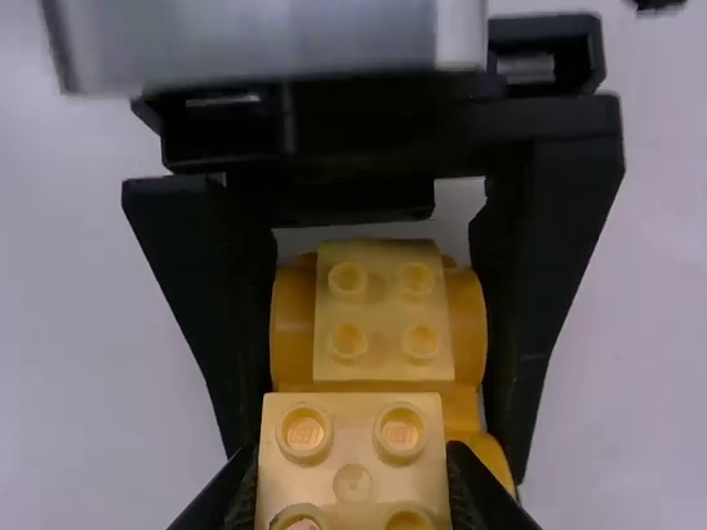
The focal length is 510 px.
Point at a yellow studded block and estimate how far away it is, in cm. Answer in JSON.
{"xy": [352, 493], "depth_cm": 8.3}
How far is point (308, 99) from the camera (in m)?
0.100
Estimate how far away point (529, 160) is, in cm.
10.1
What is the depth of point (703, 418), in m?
0.150
